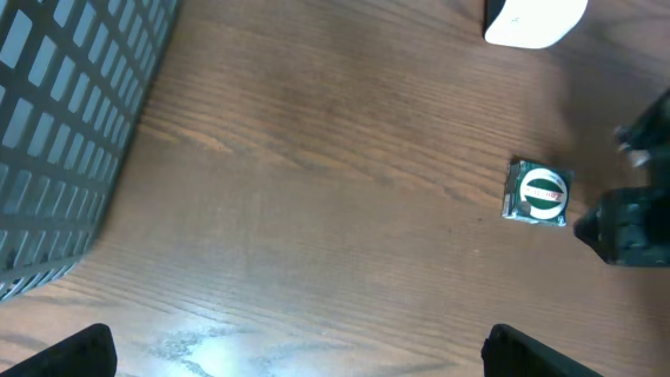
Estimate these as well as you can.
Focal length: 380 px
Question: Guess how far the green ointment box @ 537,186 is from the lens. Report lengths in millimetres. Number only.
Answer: 437

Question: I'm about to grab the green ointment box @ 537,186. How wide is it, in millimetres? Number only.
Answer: 75

